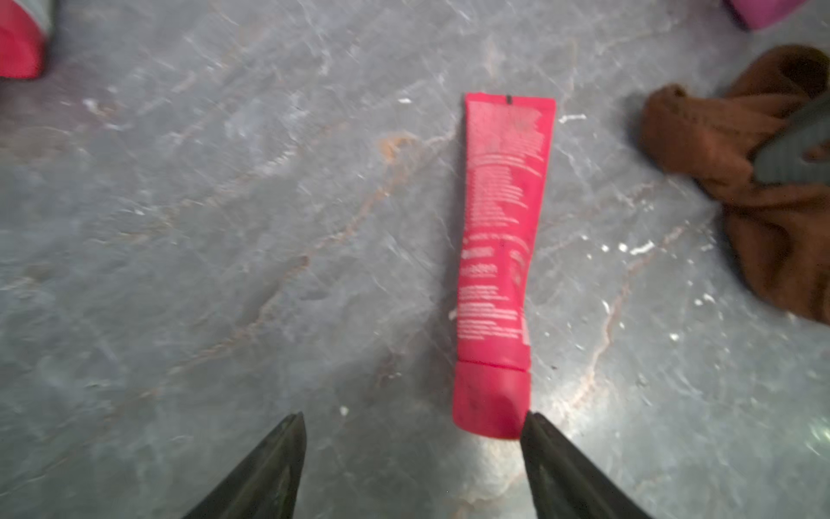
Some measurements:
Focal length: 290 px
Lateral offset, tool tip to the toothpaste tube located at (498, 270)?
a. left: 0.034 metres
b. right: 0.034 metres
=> b. right: 0.034 metres
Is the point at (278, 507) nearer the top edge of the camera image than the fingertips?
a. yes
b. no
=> b. no
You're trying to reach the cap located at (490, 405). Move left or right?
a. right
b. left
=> a. right
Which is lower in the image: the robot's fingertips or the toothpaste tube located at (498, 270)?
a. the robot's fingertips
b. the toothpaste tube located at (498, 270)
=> a. the robot's fingertips
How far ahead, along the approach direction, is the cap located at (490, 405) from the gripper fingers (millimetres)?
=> 8 millimetres
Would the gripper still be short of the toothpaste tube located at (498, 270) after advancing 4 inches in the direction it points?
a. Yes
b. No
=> b. No
